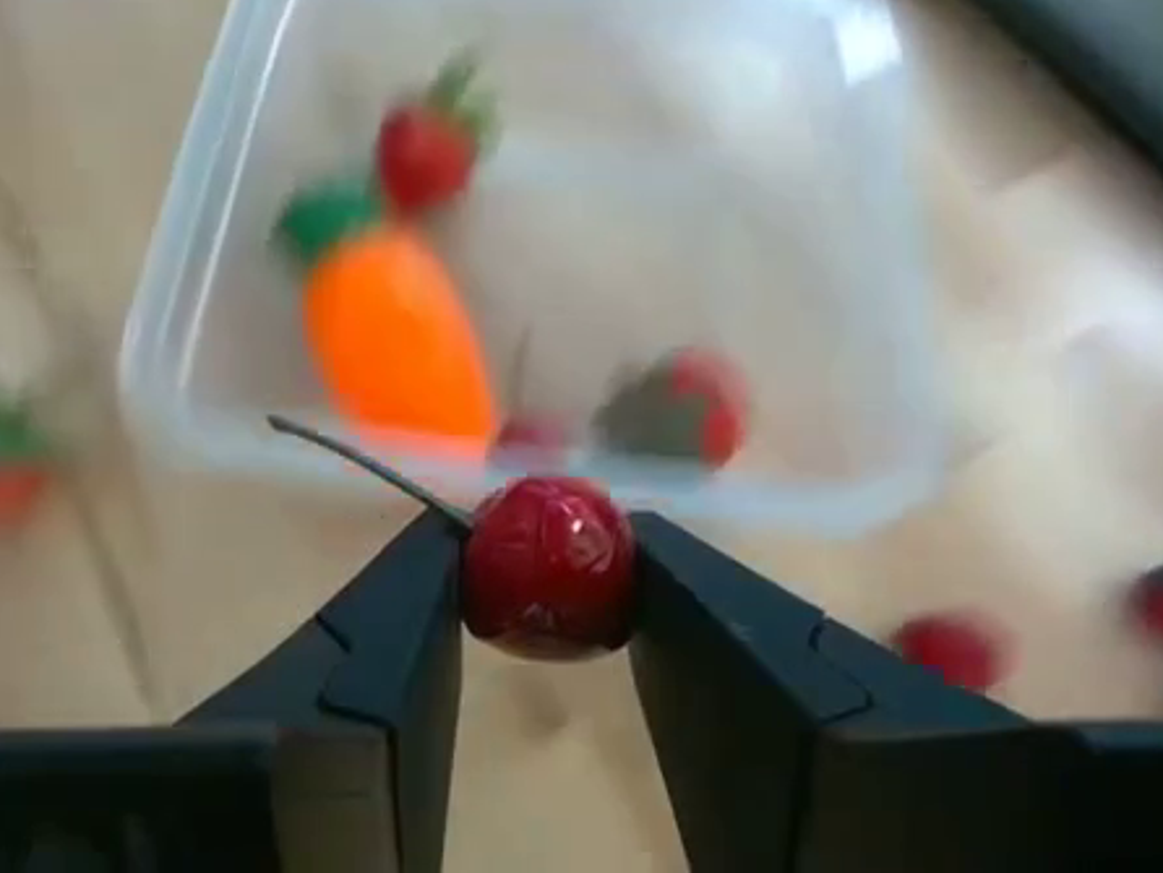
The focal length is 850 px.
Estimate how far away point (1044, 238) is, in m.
0.290
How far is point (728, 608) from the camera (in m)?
0.078
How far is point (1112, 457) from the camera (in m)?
0.253
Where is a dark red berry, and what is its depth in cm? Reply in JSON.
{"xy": [551, 543], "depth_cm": 9.1}
